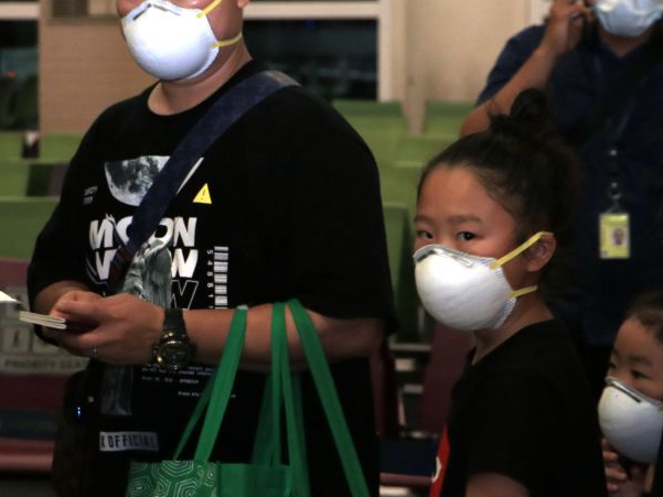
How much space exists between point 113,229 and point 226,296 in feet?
0.70

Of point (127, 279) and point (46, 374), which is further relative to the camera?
point (46, 374)

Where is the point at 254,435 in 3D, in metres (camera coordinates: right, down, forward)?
(-0.12, 0.28, 2.53)

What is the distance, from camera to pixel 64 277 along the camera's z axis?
275cm

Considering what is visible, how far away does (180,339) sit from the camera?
2.40 metres

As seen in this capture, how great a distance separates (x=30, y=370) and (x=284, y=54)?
413 inches

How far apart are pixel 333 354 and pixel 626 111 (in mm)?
1900

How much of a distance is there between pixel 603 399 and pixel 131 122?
100 cm

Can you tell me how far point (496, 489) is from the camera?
2.34 m

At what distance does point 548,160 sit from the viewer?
8.68 feet

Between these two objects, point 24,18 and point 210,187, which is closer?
point 210,187

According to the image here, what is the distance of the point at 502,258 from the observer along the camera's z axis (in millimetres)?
2548

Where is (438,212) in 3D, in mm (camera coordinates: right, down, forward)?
(164, -56, 2579)

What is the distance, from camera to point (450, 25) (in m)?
14.4

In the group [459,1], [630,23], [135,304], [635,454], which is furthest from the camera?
[459,1]

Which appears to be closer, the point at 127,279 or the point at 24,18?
the point at 127,279

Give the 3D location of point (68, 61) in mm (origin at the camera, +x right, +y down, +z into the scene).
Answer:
(-1688, -1207, 10676)

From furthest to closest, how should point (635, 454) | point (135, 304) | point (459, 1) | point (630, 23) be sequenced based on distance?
1. point (459, 1)
2. point (630, 23)
3. point (635, 454)
4. point (135, 304)

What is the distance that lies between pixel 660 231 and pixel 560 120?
393 mm

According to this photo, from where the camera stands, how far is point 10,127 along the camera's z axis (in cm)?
1529

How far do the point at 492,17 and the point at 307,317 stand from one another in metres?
12.3

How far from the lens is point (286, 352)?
7.90 feet

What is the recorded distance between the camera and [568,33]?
4.29m
